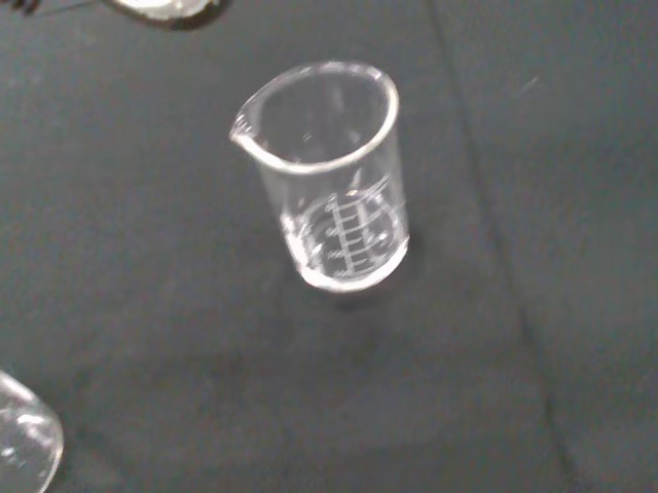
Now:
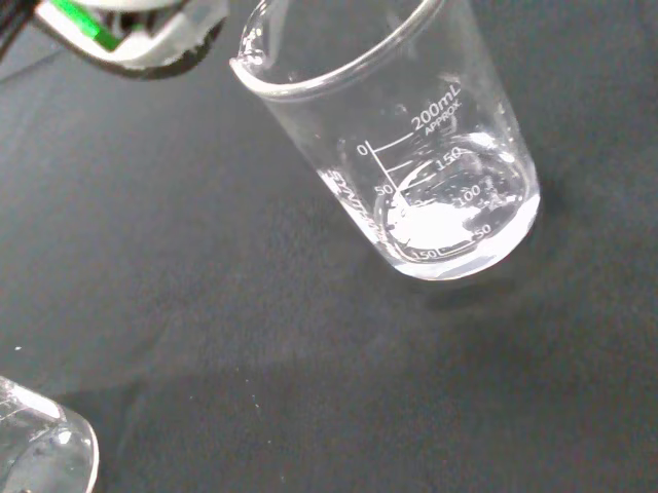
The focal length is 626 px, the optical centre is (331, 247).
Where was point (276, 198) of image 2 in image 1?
[199, 221]
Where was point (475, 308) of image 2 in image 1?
[369, 311]
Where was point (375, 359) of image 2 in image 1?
[301, 346]
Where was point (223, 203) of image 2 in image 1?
[147, 220]
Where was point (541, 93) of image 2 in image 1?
[402, 167]
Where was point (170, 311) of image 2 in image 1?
[108, 309]
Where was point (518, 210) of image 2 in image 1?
[399, 248]
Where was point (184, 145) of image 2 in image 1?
[93, 162]
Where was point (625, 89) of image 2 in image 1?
[455, 173]
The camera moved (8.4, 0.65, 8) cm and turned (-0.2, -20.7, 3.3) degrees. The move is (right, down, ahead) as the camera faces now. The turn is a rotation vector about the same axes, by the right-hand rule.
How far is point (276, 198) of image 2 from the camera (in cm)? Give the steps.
In image 1: (199, 221)
Lens distortion: small
With the camera's turn undone = (199, 221) rotated by (0.2, 20.7, -3.3) degrees = (426, 220)
Shift in x = 426 - 276 = 150 px
Pixels from centre = 426 - 331 = 95 px
Depth = (focal length · move right - pixels from centre · move ahead) / shift = (626 · 8.4 - 95 · 8) / 150 = (5258.4 - 760) / 150 = 4498.4 / 150 = 30.0 cm
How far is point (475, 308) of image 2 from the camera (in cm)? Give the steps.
In image 1: (369, 311)
Lens distortion: small
With the camera's turn undone = (369, 311) rotated by (0.2, 20.7, -3.3) degrees = (616, 305)
Shift in x = 616 - 475 = 141 px
Pixels from centre = 616 - 331 = 285 px
Depth = (focal length · move right - pixels from centre · move ahead) / shift = (626 · 8.4 - 285 · 8) / 141 = (5258.4 - 2280) / 141 = 2978.4 / 141 = 21.1 cm
